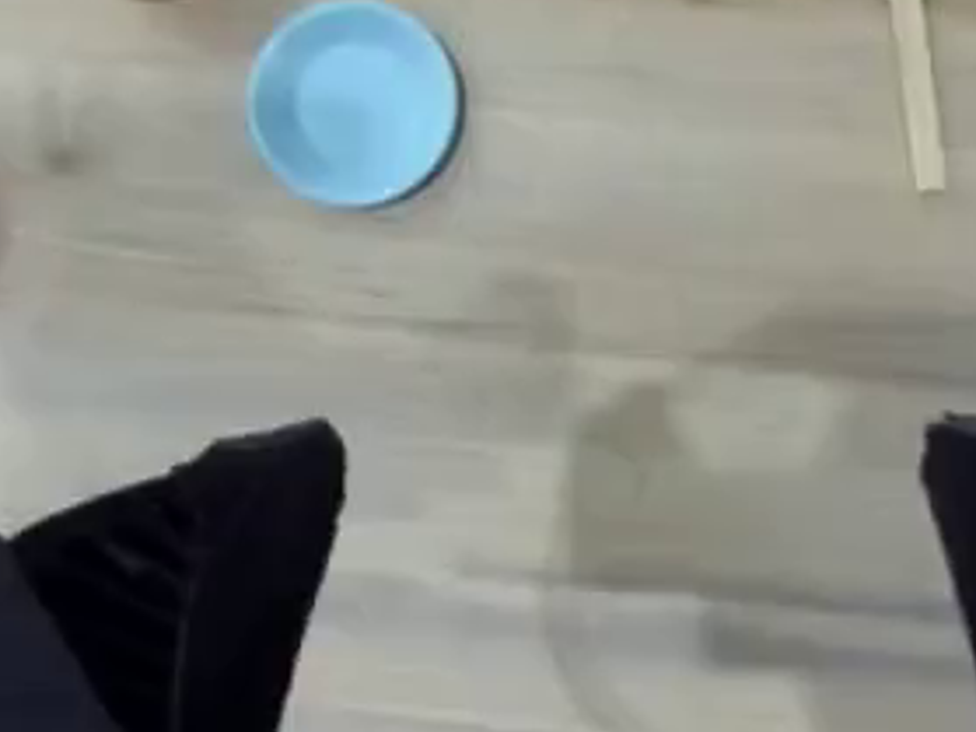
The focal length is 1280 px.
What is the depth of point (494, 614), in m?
0.492
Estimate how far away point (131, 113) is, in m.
0.494
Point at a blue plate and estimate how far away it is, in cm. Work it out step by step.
Position in the image: (355, 82)
Edges: (250, 103), (460, 103)
Size in the image = 460 − 250 = 210 px
True size ≈ 8.0 cm
Depth = focal length × true size ÷ size in the image = 1280 × 8.0 ÷ 210 = 48.8 cm
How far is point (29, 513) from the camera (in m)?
0.494
